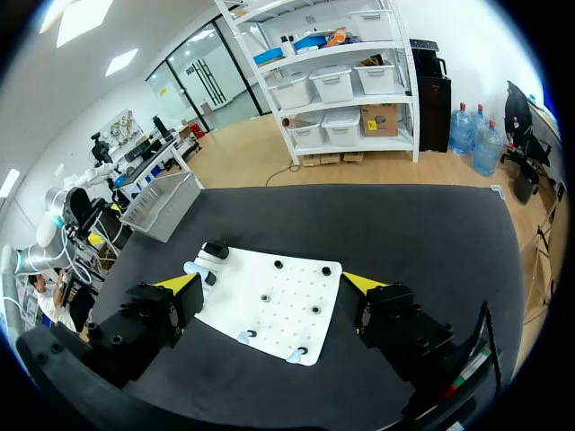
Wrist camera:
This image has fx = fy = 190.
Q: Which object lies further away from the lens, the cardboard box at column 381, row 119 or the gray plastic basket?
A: the cardboard box
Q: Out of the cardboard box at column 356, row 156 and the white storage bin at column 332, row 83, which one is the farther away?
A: the cardboard box
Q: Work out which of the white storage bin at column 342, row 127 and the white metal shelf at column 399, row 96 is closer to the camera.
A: the white metal shelf
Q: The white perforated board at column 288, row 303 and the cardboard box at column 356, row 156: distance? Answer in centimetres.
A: ~156.1 cm
